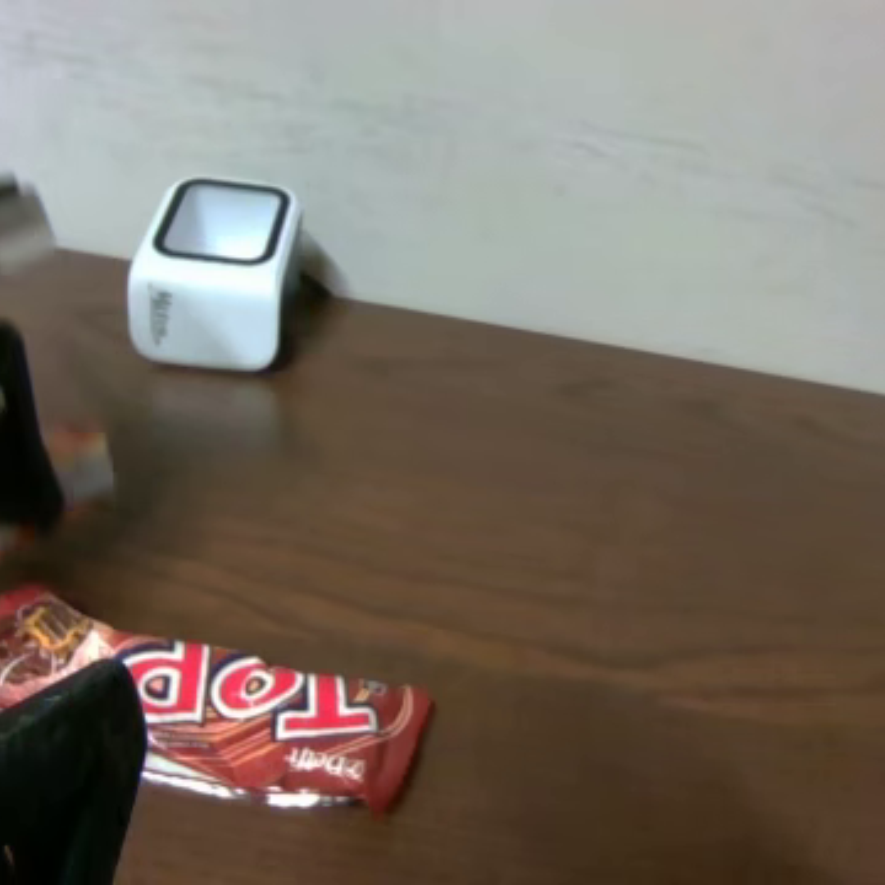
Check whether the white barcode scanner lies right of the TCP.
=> No.
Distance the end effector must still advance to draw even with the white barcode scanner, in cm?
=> 39 cm.
